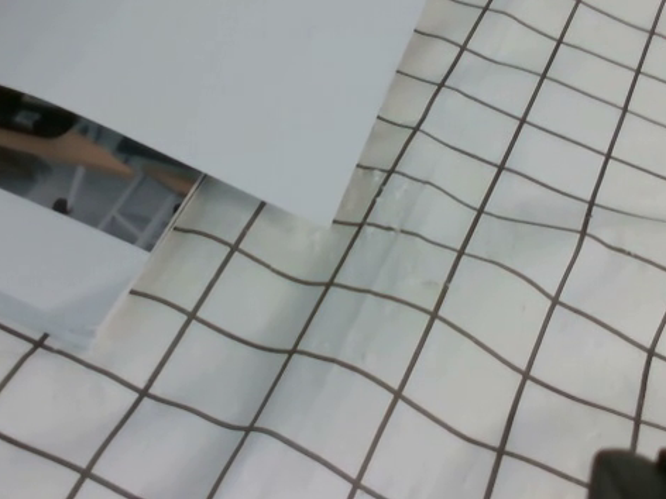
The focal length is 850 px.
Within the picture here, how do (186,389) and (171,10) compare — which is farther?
(171,10)

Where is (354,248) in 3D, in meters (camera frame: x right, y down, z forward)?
(0.010, 0.000, 0.391)

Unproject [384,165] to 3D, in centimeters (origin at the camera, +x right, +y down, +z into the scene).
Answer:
(2.6, -4.2, 42.9)

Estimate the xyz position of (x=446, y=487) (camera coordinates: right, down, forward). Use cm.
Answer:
(4.4, 9.1, 32.7)

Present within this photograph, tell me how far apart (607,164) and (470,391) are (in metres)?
0.17

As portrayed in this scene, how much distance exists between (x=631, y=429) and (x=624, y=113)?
20.0 cm

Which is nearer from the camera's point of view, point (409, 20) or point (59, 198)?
point (59, 198)

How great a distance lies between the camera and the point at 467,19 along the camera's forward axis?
0.51 m

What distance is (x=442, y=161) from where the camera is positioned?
0.44m

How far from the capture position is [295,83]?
0.43m

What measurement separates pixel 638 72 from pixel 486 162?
5.22 inches

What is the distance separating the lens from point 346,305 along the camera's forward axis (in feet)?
1.21

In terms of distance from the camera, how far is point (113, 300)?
34.7 centimetres

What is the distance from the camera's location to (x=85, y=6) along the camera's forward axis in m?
0.43

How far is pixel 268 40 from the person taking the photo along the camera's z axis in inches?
17.35

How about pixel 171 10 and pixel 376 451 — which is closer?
pixel 376 451

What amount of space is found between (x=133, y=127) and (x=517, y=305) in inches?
7.54

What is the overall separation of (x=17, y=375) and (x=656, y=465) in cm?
27.3

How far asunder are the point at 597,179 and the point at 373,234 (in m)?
0.13

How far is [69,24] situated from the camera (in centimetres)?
42.1

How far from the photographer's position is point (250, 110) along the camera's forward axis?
16.16 inches
